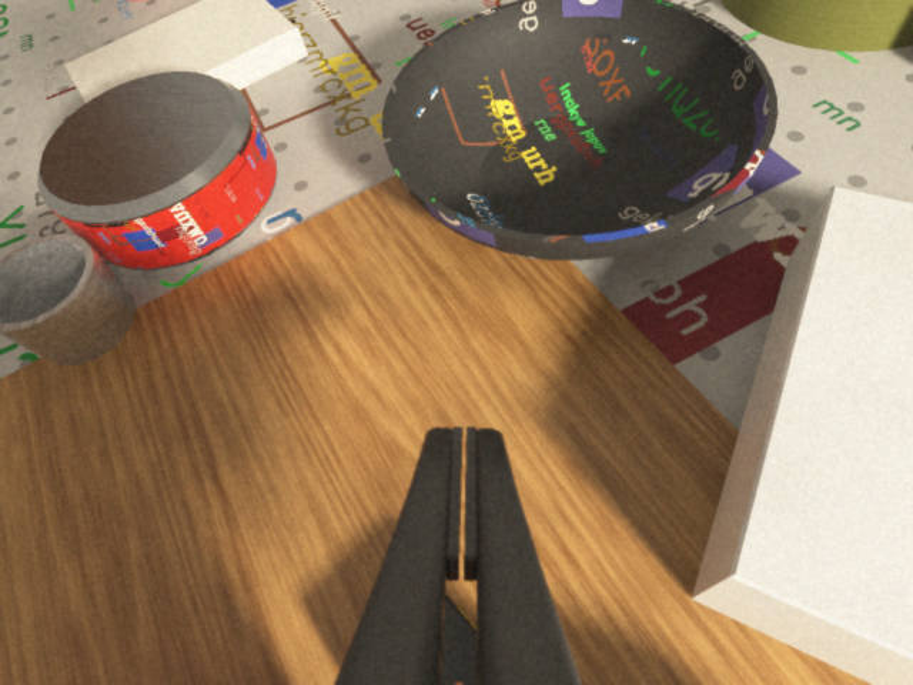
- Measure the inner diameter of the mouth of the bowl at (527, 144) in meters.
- Around 0.124 metres.
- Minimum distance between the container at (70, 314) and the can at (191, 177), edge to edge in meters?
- Around 0.005 metres.
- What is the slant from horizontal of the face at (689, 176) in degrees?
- Around 36°.
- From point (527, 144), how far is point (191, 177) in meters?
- Around 0.128 metres.
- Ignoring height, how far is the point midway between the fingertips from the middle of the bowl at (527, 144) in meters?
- Around 0.130 metres.
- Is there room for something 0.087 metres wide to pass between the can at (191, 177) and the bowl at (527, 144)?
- Nope.
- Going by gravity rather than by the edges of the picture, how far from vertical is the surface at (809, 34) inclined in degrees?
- Around 0°.
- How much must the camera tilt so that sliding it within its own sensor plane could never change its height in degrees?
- Around 32°.
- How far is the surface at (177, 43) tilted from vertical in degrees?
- Around 90°.
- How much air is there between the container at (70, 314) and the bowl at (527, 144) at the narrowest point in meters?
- Around 0.107 metres.
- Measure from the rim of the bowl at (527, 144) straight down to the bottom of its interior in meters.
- Around 0.033 metres.
